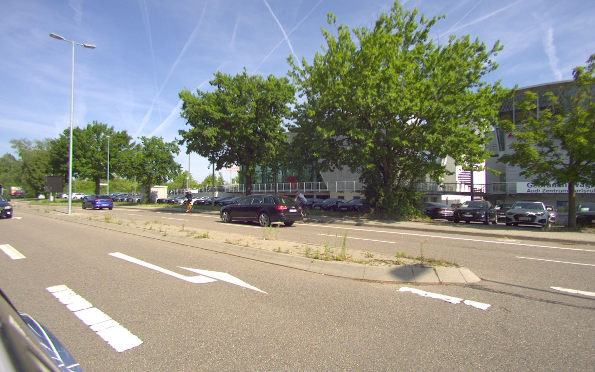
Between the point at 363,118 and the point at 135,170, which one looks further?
the point at 135,170

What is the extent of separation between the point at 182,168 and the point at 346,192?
2225cm

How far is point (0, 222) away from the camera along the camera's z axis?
53.9ft

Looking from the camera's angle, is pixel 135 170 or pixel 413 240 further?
pixel 135 170

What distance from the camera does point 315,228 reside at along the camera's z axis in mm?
14085

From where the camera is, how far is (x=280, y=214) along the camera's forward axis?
43.9 ft

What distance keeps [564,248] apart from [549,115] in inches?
390

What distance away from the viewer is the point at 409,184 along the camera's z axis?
21223 mm

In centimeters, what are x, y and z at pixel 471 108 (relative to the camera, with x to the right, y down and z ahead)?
(862, -357, 1490)

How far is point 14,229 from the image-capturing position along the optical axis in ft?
42.1

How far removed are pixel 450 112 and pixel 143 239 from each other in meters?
13.4

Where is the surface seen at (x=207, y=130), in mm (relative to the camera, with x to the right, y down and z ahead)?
(-6025, -3689, 21740)

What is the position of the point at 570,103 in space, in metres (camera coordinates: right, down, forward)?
(11.89, -3.40, 13.24)

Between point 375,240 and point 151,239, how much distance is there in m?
7.01

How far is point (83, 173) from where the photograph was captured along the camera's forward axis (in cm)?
4818

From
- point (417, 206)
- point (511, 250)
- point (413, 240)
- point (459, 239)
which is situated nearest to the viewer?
point (511, 250)

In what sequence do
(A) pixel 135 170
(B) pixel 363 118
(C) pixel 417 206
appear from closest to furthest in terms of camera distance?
(B) pixel 363 118
(C) pixel 417 206
(A) pixel 135 170

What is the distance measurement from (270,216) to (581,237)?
1168 cm

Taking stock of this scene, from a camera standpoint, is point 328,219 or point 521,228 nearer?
point 521,228

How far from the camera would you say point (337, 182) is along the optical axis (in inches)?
1694

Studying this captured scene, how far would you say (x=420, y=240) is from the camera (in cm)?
1042

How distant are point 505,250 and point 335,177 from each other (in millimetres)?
35078

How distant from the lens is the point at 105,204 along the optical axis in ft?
95.7
